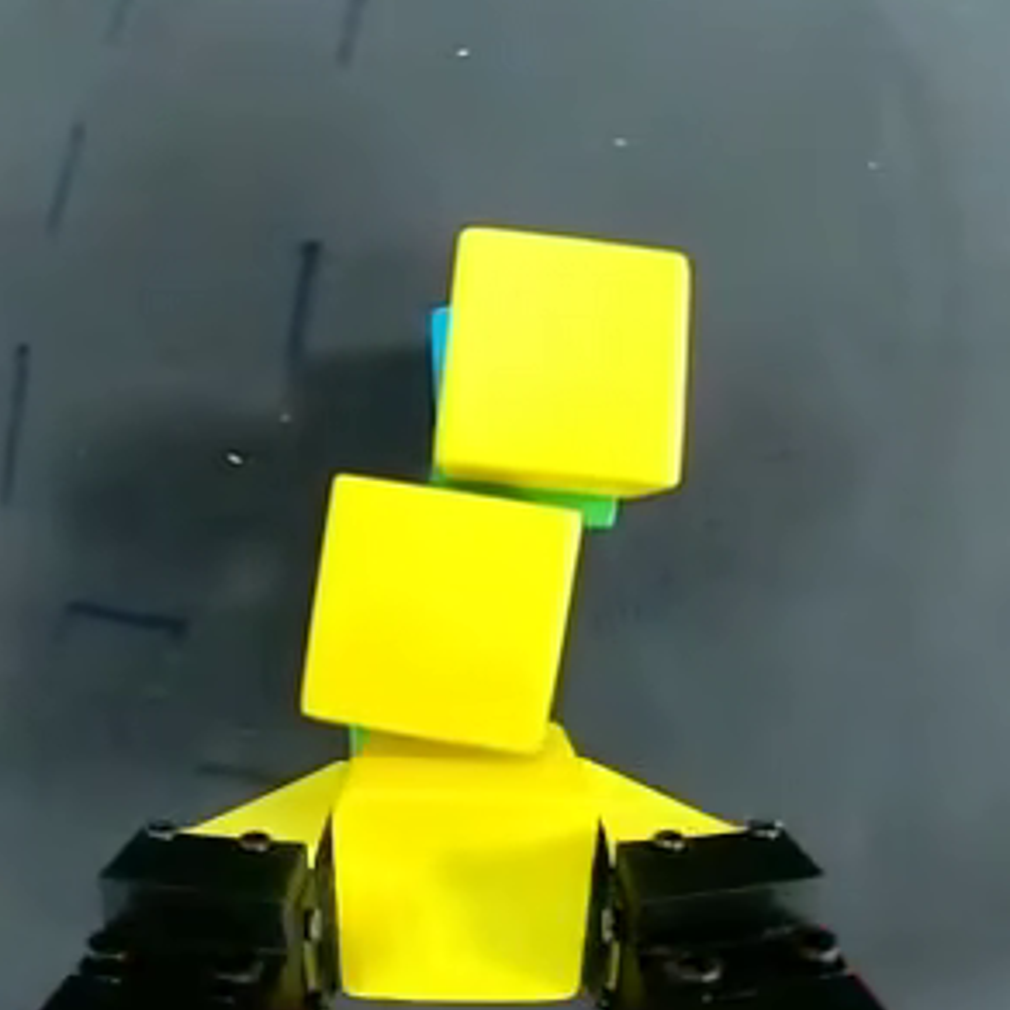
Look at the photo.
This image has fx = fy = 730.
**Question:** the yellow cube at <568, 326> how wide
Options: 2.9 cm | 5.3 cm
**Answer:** 2.9 cm

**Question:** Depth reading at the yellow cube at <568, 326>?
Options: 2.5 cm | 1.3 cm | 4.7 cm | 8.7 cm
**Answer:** 8.7 cm

